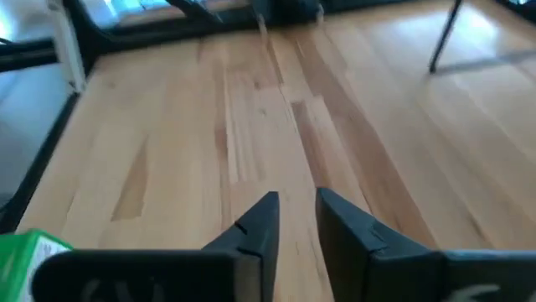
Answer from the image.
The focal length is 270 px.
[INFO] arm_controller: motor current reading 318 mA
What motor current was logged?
The logged motor current was 318 mA.
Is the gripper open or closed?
The gripper is slightly open, with a narrow gap between its fingers.
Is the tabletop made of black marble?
No, the surface is light brown with a wood-plank look.
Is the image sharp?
No, the image looks somewhat soft and blurry.
What's the straight-line gap from fingertip to the green box near 24,250? Use m. Reply in plain English.
Something like 0.139 metres.
